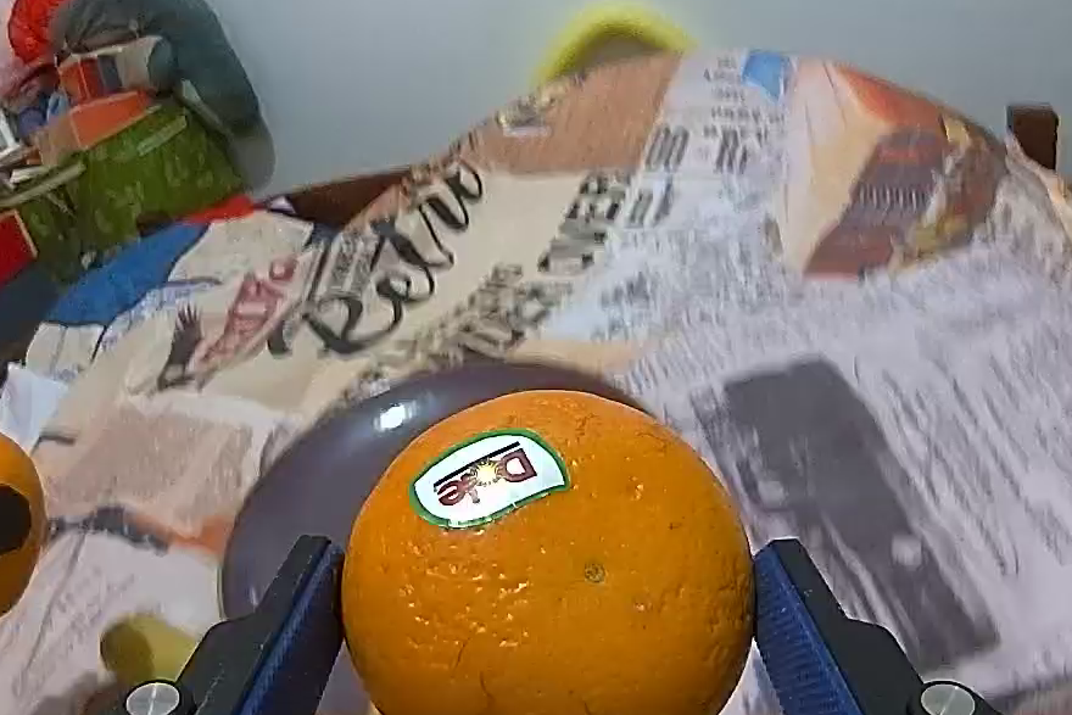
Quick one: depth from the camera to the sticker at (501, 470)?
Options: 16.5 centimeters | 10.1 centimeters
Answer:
10.1 centimeters
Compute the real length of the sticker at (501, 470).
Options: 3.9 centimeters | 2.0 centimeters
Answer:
2.0 centimeters
